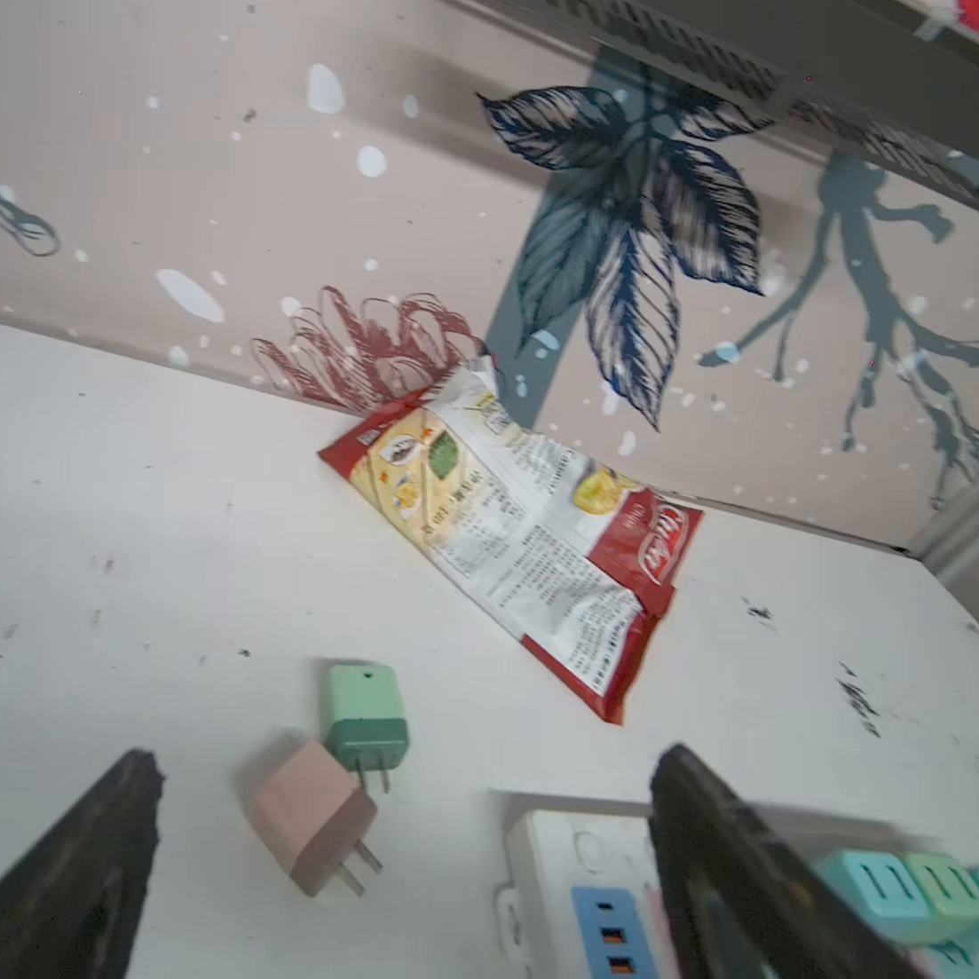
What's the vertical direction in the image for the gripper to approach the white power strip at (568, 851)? down
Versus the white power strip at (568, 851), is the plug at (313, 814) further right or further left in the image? left
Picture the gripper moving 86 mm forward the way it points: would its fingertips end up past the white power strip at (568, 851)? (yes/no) No.
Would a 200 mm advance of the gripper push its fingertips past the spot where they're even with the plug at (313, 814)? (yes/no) Yes.
